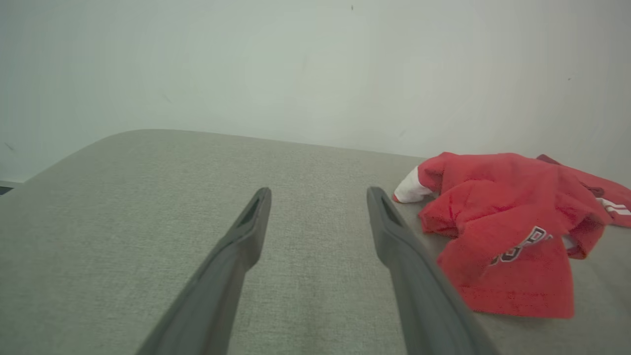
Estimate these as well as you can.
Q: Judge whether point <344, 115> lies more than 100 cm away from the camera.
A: nope
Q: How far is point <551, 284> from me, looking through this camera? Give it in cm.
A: 18.7
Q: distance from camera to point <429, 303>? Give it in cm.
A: 6.0
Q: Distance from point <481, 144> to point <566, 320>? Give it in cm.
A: 55.3
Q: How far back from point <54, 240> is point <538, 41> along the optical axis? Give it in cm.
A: 30.7
